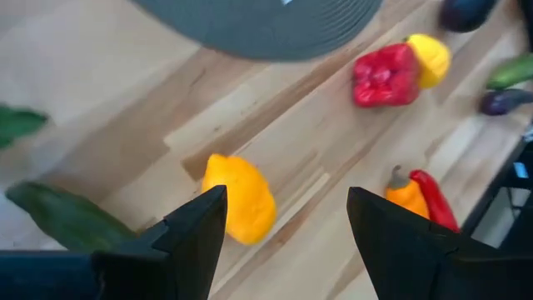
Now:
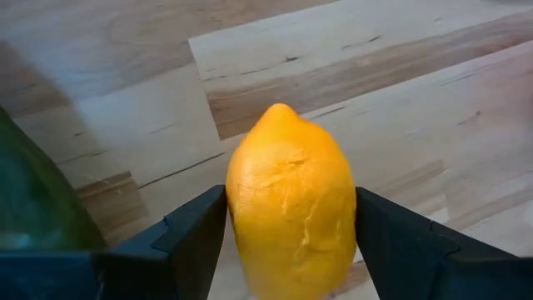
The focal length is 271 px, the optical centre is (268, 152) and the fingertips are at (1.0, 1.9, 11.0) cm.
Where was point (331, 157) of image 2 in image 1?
[249, 174]
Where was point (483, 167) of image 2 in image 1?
[337, 144]
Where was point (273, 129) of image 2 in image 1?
[215, 168]
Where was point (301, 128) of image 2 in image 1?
[230, 163]
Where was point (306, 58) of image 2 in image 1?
[224, 125]
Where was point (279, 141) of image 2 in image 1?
[221, 173]
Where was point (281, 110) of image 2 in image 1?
[215, 157]
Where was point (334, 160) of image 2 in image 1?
[251, 174]
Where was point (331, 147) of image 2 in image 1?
[248, 167]
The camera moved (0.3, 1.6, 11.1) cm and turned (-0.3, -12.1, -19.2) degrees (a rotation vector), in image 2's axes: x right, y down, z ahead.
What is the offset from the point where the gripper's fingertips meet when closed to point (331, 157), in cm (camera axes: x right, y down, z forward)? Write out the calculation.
Match in image 1: (249, 174)
Lens distortion: small
Without the rotation = (249, 174) rotated by (0.3, 12.1, 19.2) degrees = (299, 175)
Disparity in x = 299 − 331 = -32 px
Pixels from centre = 299 − 268 = 31 px
Depth = (focal length × move right − pixels from centre × move ahead) / disparity = (271 × 0.3 − 31 × 11.1) / (-32) = (81.3 − 344.1) / (-32) = -262.8 / (-32) = 8.2 cm
Right of the camera = (x − centre x) × depth / focal length = (331 − 268) × 8.2 / 271 = 1.9 cm
Down from the camera = (y − centre y) × depth / focal length = (157 − 152) × 8.2 / 271 = 0.2 cm
Offset = (right, down, depth) − fingertips = (1.9, 0.2, 8.2) − (1.0, 1.9, 11.0) = (0.9, -1.7, -2.8) cm
Between the fingers? no
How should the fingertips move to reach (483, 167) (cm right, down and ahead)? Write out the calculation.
Match in image 1: (337, 144)
Lens distortion: small
Without the rotation = (337, 144) rotated by (0.3, 12.1, 19.2) degrees = (400, 177)
Disparity in x = 400 − 483 = -83 px
Pixels from centre = 400 − 268 = 132 px
Depth = (focal length × move right − pixels from centre × move ahead) / disparity = (271 × 0.3 − 132 × 11.1) / (-83) = (81.3 − 1465.2) / (-83) = -1383.9 / (-83) = 16.7 cm
Right of the camera ≈ 13.5 cm
Down from the camera ≈ 1.0 cm
Offset = (right, down, depth) − fingertips = (13.5, 1.0, 16.7) − (1.0, 1.9, 11.0) = (12.5, -0.9, 5.7) cm
Between the fingers? no
